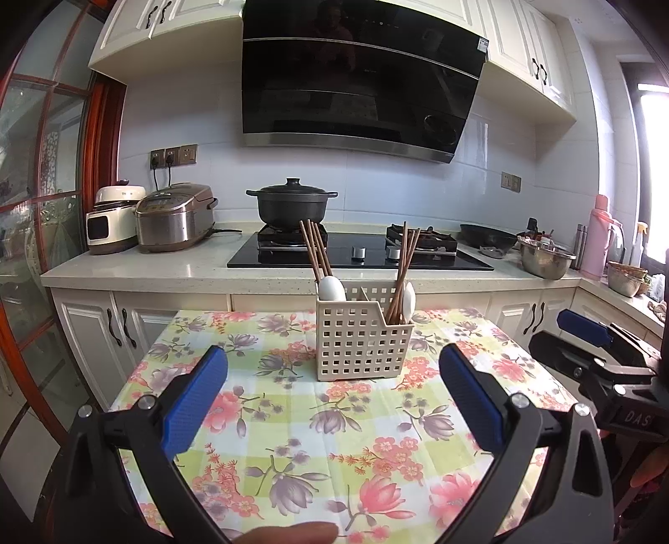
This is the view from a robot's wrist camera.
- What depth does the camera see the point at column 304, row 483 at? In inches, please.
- 8.6 inches
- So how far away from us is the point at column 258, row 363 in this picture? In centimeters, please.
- 42.3 centimeters
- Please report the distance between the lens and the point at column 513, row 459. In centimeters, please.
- 4.2 centimeters
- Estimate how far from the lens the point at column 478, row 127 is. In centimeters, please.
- 103.7 centimeters
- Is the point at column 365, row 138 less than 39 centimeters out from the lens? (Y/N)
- N
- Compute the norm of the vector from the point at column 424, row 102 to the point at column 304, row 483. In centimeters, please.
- 113.6 centimeters
